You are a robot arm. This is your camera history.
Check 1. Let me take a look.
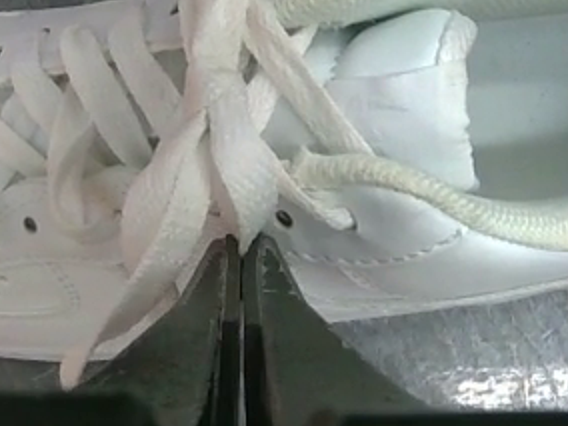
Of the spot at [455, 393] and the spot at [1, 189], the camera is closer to the spot at [1, 189].
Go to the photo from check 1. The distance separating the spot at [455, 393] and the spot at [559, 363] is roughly 3 cm.
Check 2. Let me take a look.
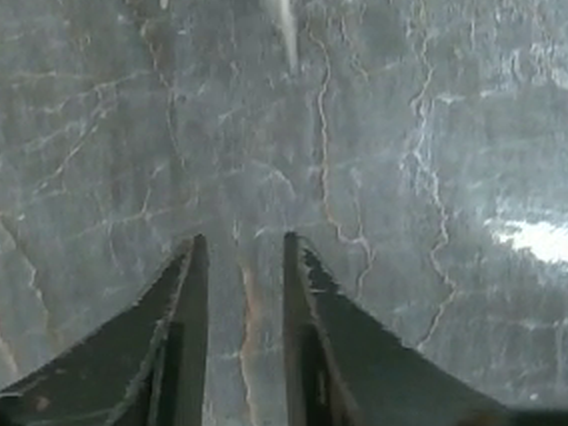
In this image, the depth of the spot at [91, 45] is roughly 26 cm.
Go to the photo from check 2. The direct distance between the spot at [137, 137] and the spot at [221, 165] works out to 3 cm.
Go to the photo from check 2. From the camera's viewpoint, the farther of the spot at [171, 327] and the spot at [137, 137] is the spot at [137, 137].
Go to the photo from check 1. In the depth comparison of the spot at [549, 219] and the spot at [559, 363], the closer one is the spot at [549, 219].
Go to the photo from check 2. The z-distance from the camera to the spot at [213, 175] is 26 cm.
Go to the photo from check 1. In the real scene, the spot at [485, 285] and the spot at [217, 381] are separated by 8 cm, point to point.
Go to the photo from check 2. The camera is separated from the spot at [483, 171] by 25 cm.
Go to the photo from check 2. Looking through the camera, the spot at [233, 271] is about 27 cm away.
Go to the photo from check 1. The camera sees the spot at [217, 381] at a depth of 9 cm.
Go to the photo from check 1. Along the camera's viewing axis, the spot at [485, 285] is 15 cm out.
